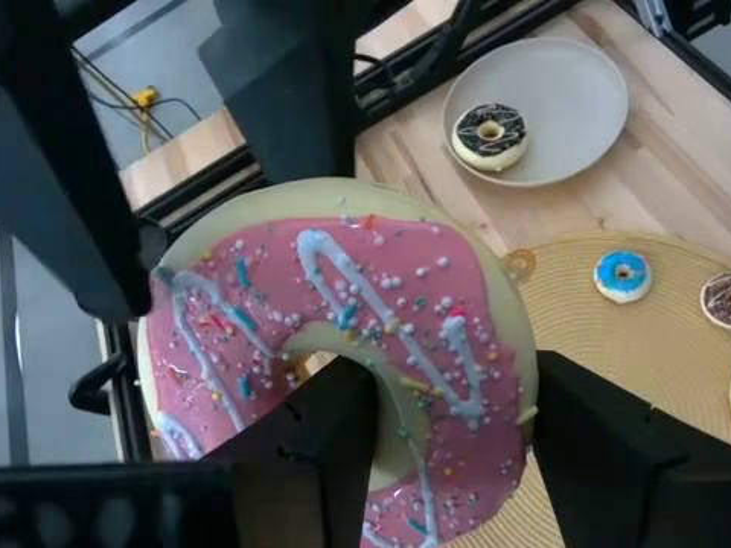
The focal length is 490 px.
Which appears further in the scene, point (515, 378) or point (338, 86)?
point (338, 86)

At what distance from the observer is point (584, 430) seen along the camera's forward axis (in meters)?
0.073

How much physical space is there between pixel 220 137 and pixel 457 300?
2.303ft

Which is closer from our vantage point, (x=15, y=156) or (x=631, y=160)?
(x=15, y=156)

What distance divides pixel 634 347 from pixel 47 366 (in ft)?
6.743

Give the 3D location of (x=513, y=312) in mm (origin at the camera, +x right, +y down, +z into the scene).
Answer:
(25, 7, 82)

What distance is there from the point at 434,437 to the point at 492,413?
1.1 cm

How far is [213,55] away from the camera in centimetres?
14.1

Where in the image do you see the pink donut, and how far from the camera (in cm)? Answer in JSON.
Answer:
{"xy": [437, 312], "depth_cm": 7.9}

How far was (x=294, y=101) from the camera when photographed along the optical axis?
0.126 metres

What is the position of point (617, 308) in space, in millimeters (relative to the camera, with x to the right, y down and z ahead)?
(233, 32, 435)

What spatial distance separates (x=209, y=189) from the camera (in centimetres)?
68.2

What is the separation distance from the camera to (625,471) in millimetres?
62

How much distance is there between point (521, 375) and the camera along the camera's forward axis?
83 millimetres

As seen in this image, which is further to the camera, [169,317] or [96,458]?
[96,458]

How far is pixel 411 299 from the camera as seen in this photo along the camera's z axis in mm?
79

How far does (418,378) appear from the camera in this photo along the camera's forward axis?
83 millimetres

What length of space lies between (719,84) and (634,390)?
13.46 inches
